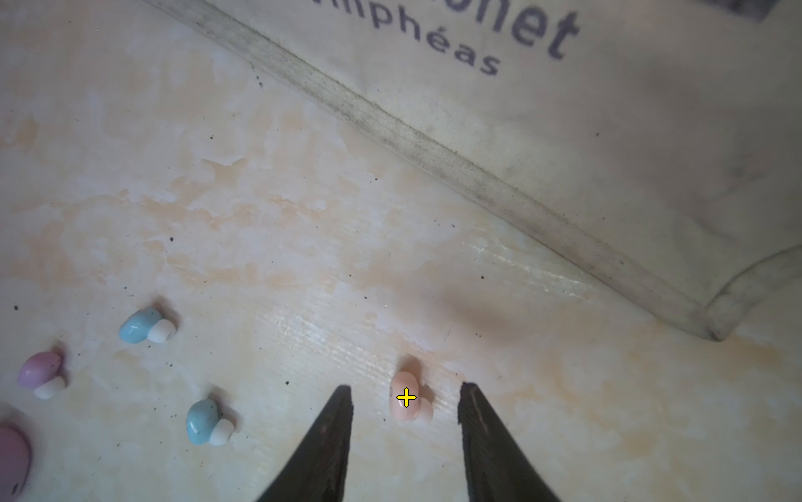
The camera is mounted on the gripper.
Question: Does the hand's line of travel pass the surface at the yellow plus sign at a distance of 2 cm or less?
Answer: no

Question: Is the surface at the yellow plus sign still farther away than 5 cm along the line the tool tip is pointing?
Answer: no

